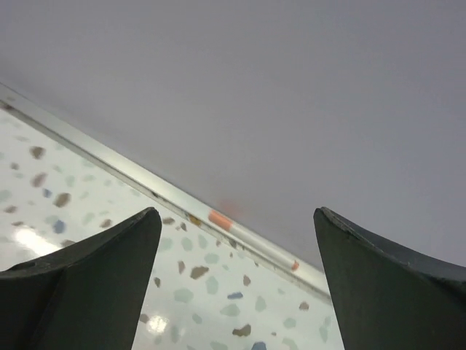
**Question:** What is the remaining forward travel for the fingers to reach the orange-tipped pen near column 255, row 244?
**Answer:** ~77 mm

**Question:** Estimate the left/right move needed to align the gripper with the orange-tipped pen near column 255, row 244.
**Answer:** right: 21 mm

